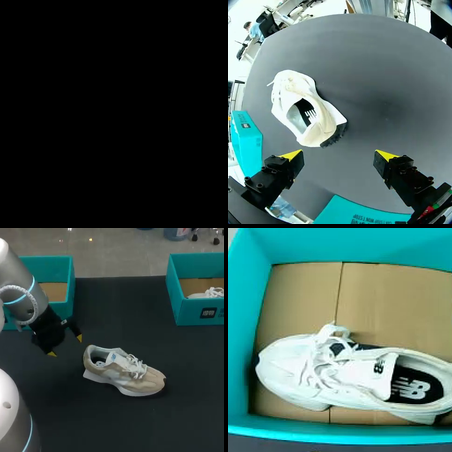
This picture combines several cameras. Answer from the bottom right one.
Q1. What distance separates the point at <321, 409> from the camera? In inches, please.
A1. 12.7 in

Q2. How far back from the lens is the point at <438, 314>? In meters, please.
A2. 0.363 m

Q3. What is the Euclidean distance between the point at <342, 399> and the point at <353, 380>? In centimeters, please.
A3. 2.5 cm

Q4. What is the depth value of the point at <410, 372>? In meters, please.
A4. 0.298 m

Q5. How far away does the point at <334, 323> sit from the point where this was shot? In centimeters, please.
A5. 35.3 cm

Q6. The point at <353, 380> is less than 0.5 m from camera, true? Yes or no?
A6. Yes

